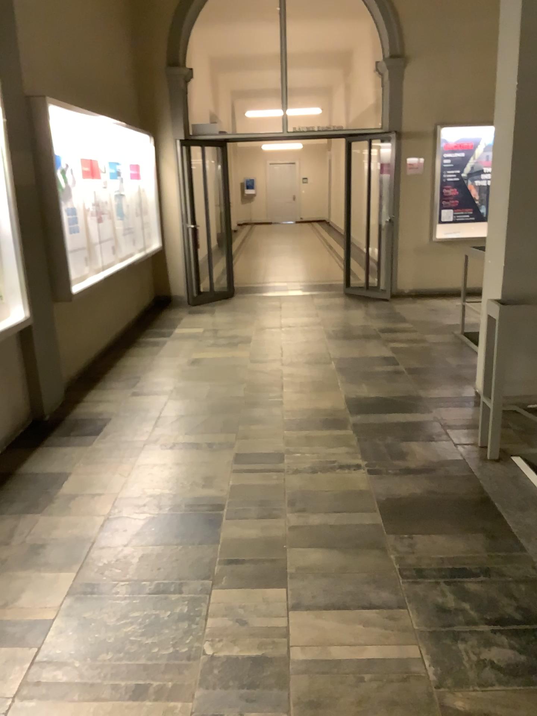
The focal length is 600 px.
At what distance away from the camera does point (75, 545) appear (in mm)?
2738

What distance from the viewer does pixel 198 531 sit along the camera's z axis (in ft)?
9.27

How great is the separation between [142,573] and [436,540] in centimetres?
130

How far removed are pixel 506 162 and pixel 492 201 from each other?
0.29 metres

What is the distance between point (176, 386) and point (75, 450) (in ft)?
4.07

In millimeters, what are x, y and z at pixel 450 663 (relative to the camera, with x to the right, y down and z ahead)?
(615, 1052, 2021)

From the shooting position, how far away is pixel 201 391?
4.71 m

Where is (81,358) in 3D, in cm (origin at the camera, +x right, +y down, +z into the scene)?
(-154, 7, 498)

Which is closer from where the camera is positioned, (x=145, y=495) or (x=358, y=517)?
(x=358, y=517)

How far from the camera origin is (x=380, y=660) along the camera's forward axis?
204cm

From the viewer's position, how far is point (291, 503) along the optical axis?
3047 mm

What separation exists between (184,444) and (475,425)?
1.80 metres

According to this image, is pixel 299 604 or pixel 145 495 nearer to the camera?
pixel 299 604

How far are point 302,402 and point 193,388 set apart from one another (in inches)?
36.4

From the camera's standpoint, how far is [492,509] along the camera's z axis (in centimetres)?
293

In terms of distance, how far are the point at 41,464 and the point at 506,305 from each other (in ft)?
9.62

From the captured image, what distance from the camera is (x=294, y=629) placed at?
2189 millimetres

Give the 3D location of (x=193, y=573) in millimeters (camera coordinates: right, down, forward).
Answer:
(-312, 935, 2518)

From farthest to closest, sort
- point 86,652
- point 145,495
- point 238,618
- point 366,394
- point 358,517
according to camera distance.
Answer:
point 366,394 → point 145,495 → point 358,517 → point 238,618 → point 86,652

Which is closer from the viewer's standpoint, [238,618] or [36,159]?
[238,618]

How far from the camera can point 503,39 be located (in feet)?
12.2

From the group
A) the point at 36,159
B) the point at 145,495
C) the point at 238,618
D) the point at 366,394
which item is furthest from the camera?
the point at 366,394

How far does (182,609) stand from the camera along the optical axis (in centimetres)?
230
